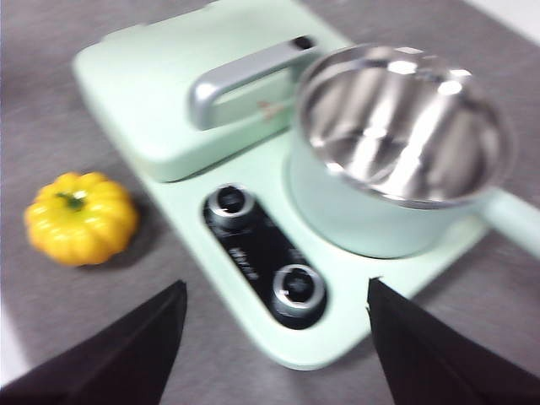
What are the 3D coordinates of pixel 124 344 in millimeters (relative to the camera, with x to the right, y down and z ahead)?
(-33, 31, 83)

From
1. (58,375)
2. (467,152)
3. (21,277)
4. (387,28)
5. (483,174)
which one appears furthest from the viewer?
(387,28)

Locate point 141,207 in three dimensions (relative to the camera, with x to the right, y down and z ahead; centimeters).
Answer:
(-13.3, 0.7, 37.4)

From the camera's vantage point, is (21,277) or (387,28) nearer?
(21,277)

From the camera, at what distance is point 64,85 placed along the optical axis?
45.4 centimetres

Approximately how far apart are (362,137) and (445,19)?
1.262 feet

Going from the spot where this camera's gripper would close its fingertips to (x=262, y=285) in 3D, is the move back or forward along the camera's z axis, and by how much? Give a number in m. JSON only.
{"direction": "forward", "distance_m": 0.160}

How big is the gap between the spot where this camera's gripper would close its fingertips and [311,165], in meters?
0.154

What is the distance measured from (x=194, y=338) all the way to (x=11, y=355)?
139 millimetres

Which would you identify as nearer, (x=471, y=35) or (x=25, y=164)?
(x=25, y=164)

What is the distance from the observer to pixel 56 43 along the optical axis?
49.5cm

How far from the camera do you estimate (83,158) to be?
0.399 meters

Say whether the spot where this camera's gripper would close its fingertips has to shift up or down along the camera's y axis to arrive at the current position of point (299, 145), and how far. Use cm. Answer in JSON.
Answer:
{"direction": "up", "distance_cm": 7.0}

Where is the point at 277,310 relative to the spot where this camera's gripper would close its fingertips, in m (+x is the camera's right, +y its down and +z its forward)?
(-0.001, 0.049, 0.152)

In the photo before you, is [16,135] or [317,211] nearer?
[317,211]

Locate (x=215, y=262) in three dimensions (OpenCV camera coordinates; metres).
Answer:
(-0.047, 0.047, 0.293)

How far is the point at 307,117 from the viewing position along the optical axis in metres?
0.300

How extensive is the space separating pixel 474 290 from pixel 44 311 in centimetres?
37.9

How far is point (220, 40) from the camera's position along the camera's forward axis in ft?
1.262

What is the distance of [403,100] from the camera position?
328 mm

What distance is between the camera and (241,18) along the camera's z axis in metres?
0.410

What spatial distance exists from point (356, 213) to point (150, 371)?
0.191 m

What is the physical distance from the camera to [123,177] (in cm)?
39.0

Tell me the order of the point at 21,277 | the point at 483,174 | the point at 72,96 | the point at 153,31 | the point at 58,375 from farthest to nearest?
the point at 72,96 → the point at 153,31 → the point at 21,277 → the point at 483,174 → the point at 58,375

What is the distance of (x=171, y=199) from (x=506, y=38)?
58.5 cm

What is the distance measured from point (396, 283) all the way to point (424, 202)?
8.8 cm

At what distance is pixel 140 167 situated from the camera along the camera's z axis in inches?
12.71
